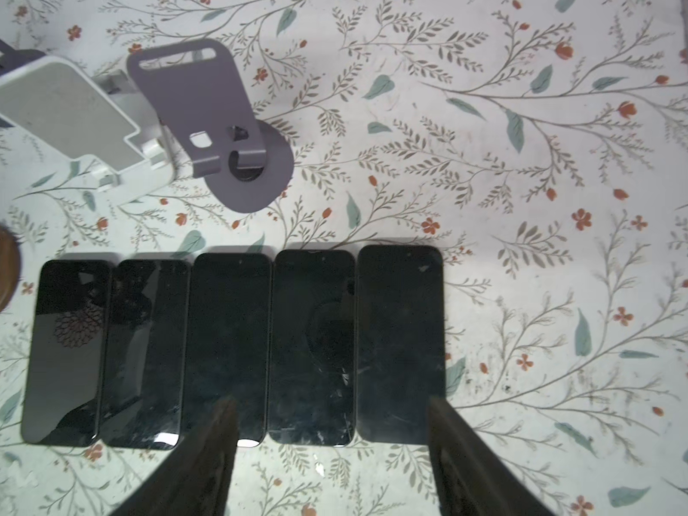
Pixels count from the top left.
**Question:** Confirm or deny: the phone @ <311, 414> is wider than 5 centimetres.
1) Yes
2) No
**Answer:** 1

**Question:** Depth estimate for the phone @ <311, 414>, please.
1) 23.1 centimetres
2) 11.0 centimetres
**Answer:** 1

